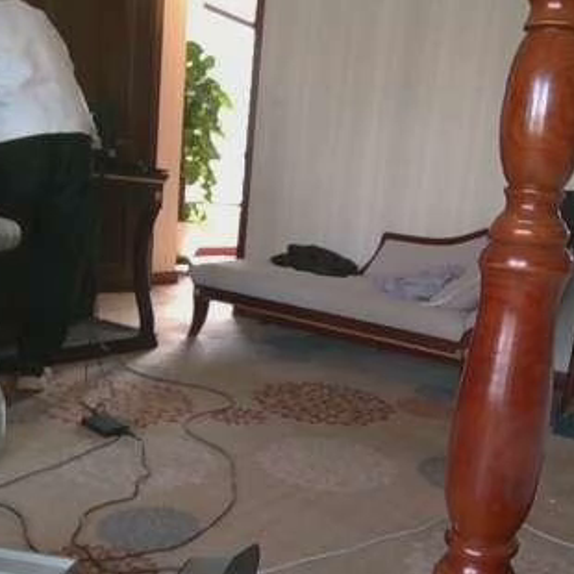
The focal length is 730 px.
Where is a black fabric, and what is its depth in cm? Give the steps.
Location: (313, 260)
Endpoints: (284, 252), (358, 269)
Size in pixels = sqrt((358 - 284)^2 + (269 - 252)^2) = 76 px
Physical size ≈ 42.4 cm
Depth = focal length * physical size / size in pixels = 730 * 42.4 / 76 = 407.3 cm
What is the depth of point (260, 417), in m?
2.684
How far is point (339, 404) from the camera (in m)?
2.967
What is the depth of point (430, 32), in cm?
371.8
